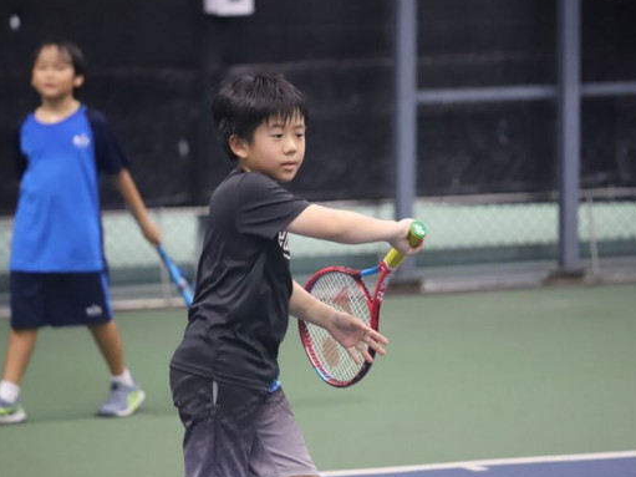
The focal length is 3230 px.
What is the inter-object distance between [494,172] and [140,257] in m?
2.12

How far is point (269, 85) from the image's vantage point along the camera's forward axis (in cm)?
718

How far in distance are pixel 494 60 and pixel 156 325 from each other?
294 cm

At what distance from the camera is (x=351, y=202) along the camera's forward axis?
18000 millimetres

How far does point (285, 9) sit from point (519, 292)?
83.0 inches

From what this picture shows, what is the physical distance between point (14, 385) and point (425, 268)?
6.88 m

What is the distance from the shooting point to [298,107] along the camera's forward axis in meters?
7.18

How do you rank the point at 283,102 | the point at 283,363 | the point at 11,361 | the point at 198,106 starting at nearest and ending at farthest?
the point at 283,102
the point at 11,361
the point at 283,363
the point at 198,106

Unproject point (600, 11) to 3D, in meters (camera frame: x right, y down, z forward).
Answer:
(1.61, -1.29, 18.42)

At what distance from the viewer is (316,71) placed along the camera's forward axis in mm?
17782

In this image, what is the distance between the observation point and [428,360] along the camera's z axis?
14404 millimetres

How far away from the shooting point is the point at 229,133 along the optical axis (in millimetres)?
7267

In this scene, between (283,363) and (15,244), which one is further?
(283,363)

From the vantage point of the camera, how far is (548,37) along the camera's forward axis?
1837 centimetres

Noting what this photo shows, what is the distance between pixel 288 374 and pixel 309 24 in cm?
418

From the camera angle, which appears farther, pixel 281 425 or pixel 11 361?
pixel 11 361

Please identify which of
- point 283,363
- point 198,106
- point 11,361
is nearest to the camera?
point 11,361

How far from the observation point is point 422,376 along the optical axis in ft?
44.9

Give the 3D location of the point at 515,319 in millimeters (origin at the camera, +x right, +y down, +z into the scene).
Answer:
(1006, 411, 16402)

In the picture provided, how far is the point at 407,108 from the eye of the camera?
17874 millimetres

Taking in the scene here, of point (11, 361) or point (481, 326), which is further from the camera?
point (481, 326)

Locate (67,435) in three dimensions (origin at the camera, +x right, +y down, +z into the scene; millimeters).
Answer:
(-912, 717, 11776)

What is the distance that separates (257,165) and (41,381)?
21.9 ft
